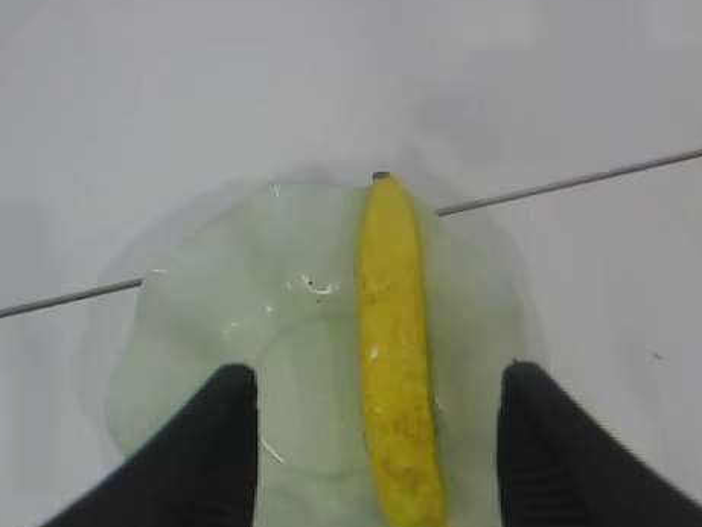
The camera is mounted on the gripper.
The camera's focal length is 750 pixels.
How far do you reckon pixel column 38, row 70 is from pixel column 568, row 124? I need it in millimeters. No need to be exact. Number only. 356
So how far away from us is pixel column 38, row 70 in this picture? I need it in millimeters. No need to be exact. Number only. 505
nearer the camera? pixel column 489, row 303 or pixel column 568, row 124 pixel column 489, row 303
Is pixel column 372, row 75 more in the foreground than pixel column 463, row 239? no
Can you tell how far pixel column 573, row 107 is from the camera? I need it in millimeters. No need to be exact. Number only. 495
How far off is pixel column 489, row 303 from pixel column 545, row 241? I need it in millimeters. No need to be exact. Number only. 67
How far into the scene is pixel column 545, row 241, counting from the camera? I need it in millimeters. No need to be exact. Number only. 464
